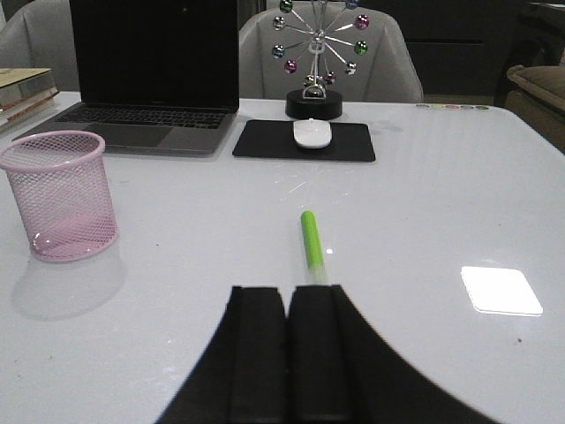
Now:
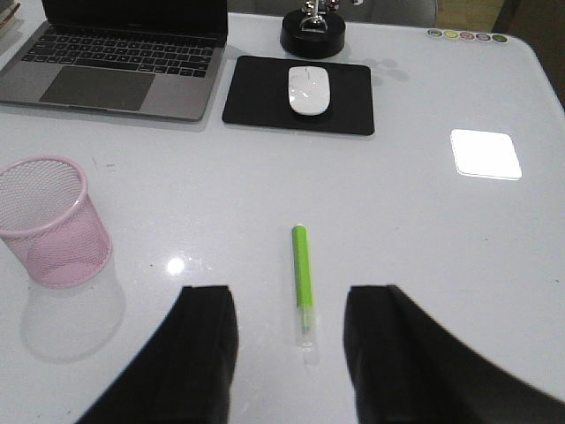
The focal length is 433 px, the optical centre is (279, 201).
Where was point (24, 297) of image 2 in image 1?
[22, 268]
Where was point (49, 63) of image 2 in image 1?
[79, 122]
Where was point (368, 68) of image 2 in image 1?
[365, 125]
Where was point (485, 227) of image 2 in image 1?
[497, 218]
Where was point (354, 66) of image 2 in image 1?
[352, 124]
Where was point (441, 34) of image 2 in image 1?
[429, 106]
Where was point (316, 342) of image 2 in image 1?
hidden
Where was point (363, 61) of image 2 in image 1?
[360, 121]
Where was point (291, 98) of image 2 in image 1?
[296, 137]
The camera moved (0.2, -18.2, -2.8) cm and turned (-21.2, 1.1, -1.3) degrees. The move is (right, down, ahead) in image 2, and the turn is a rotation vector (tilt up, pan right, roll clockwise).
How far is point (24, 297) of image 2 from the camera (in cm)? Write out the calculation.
Same point in image 1: (22, 268)
Lens distortion: small
With the camera's turn undone = (22, 268) rotated by (21.2, -1.1, 1.3) degrees = (7, 99)
Disparity in y = 99 - 297 = -198 px
Pixels from centre = 99 - 201 = -102 px
Depth = (focal length * move down - pixels from centre * move ahead) / disparity = (433 * (-18.2) - (-102) * (-2.8)) / (-198) = (-7880.6 - 285.6) / (-198) = -8166.2 / (-198) = 41.2 cm
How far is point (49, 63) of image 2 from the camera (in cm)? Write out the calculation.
Same point in image 1: (79, 122)
Lens distortion: small
With the camera's turn undone = (79, 122) rotated by (21.2, -1.1, 1.3) degrees = (40, -73)
Disparity in y = -73 - 63 = -136 px
Pixels from centre = -73 - 201 = -274 px
Depth = (focal length * move down - pixels from centre * move ahead) / disparity = (433 * (-18.2) - (-274) * (-2.8)) / (-136) = (-7880.6 - 767.2) / (-136) = -8647.8 / (-136) = 63.6 cm
